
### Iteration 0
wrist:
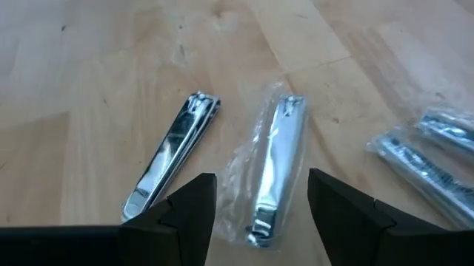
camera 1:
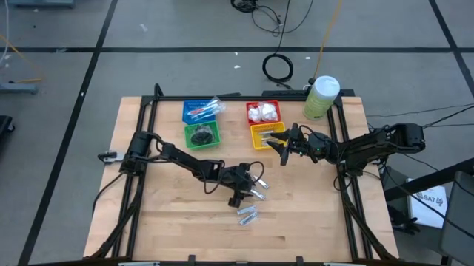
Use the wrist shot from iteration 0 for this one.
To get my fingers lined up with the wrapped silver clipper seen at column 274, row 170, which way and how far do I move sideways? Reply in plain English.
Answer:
Taken left-right from the claw, the wrapped silver clipper seen at column 274, row 170 is located 0.7 centimeters to the right.
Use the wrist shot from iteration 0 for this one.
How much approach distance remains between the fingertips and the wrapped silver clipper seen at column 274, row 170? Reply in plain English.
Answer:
Counting only the direction the gripper points, the wrapped silver clipper seen at column 274, row 170 is ahead of the jaw tips by 0.7 centimeters.

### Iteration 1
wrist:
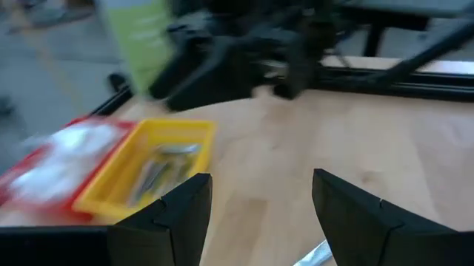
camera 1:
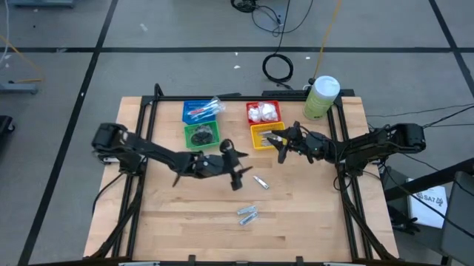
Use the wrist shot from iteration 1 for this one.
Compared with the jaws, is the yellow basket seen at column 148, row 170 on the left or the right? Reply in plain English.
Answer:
In the photo, the yellow basket seen at column 148, row 170 is found to the left of the gripper.
